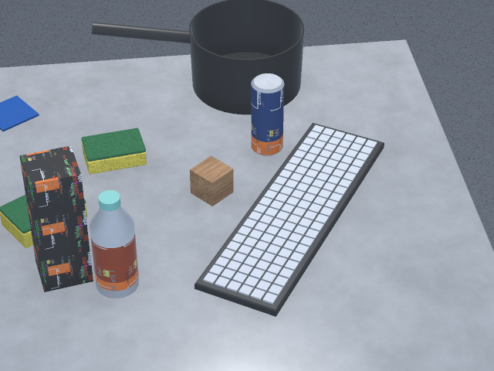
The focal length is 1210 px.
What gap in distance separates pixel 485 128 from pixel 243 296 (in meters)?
1.77

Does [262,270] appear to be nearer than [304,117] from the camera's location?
Yes

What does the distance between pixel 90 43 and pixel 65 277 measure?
201.5 cm

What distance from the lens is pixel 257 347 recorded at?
1.67 m

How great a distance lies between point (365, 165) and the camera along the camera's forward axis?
1.96 metres

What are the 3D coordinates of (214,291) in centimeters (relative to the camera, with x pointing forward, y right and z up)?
(173.6, -4.6, -15.2)

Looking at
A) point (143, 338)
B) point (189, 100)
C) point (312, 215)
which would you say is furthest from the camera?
point (189, 100)

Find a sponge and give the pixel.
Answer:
(113, 151)

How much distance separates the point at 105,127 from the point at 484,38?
1.93m

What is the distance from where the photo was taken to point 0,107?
2.10 m

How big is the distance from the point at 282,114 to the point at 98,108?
1.142 feet

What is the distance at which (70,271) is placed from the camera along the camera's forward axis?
5.715 ft

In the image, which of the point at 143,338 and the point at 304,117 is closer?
the point at 143,338

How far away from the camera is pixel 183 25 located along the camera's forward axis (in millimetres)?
3746

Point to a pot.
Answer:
(232, 39)

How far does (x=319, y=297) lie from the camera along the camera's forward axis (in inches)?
68.60

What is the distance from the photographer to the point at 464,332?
1689mm

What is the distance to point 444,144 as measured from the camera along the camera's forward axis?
2023 millimetres

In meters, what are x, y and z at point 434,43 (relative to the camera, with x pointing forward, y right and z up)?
(3.667, 0.569, 0.431)
